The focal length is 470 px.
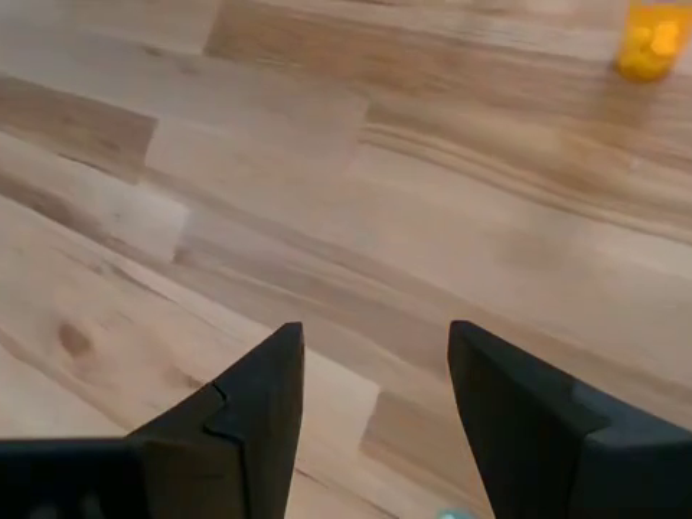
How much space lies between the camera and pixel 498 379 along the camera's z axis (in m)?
0.080

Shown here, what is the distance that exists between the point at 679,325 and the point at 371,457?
0.139m

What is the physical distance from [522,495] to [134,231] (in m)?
0.272

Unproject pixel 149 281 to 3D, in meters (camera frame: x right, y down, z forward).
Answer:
(-0.118, 0.013, 0.278)

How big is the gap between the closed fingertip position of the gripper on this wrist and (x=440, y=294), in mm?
108

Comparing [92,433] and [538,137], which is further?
[92,433]

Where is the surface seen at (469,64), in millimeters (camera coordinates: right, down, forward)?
(58, -91, 219)

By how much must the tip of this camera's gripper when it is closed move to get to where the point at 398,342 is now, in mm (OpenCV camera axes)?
(15, 20, 108)

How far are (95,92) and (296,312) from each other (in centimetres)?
21.8

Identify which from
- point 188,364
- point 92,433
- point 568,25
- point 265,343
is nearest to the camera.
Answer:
point 265,343

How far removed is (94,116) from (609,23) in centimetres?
30.6

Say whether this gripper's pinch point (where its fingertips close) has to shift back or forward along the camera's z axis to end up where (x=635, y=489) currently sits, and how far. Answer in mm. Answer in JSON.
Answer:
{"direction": "back", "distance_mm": 60}

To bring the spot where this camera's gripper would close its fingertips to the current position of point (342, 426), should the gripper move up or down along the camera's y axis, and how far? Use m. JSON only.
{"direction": "down", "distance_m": 0.061}

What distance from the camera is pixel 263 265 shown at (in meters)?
0.249

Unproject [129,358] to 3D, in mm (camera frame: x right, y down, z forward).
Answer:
(-131, 60, 278)

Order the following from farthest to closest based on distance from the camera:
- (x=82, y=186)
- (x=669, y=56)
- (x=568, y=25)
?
(x=82, y=186)
(x=568, y=25)
(x=669, y=56)

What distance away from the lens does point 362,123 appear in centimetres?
23.6

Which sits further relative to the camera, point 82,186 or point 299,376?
point 82,186

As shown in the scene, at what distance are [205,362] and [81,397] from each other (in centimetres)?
10.0

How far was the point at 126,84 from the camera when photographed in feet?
0.998

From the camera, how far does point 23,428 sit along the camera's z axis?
0.307 m

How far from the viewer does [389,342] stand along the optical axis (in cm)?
21.8

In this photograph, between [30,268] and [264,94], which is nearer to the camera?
[264,94]

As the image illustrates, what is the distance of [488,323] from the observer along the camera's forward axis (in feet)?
0.666

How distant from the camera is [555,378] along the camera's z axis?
0.076 meters

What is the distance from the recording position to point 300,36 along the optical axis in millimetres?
255
